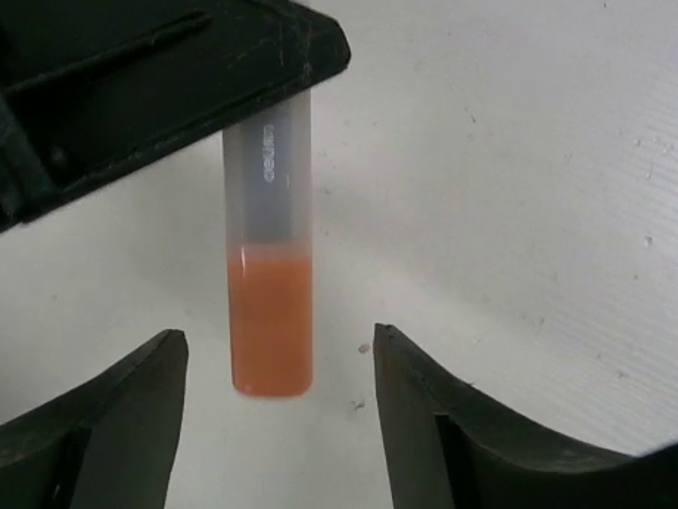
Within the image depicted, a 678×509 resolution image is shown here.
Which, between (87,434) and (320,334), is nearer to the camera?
(87,434)

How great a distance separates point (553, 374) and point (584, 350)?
1.5cm

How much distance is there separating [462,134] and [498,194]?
3.2 centimetres

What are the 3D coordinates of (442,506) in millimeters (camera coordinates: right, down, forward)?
(14, 35, 81)

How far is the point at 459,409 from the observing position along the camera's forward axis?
0.09m

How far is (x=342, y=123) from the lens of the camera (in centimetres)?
28.9

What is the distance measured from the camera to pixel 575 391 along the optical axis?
232mm

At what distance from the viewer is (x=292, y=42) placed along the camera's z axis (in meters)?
0.13

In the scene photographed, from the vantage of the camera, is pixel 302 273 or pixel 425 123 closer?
pixel 302 273

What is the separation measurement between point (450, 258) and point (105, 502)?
0.20 meters

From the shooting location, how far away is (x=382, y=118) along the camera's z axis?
280mm

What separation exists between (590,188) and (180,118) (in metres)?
0.17

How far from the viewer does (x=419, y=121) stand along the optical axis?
27.2 cm

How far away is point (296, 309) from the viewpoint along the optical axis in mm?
160

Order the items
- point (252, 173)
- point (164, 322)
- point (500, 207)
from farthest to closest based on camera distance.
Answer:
point (164, 322) > point (500, 207) > point (252, 173)

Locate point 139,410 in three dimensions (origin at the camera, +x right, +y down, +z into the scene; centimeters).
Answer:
(-3.7, 2.9, 10.4)

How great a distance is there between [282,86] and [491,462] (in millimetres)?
97

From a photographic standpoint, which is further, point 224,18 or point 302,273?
point 302,273

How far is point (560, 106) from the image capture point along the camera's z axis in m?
0.25

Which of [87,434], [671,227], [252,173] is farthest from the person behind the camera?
[671,227]

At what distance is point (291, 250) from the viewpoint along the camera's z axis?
6.17 inches

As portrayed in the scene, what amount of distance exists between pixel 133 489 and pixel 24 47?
3.50 inches

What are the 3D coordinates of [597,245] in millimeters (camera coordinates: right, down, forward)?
(101, -3, 235)
